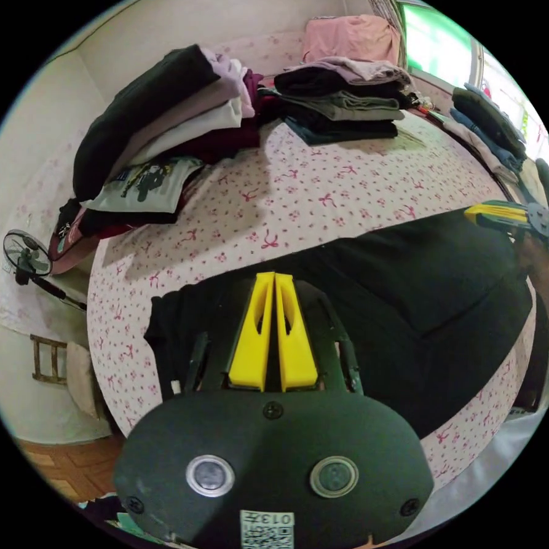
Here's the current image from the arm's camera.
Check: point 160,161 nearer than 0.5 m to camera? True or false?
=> true
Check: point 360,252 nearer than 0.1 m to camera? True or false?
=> false
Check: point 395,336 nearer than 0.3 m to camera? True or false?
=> true
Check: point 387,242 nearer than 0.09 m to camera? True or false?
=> false
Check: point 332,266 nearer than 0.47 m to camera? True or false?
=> true
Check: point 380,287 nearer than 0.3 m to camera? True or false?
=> true
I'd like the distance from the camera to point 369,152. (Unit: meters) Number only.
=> 0.318
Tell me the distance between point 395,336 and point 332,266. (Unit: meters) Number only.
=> 0.128
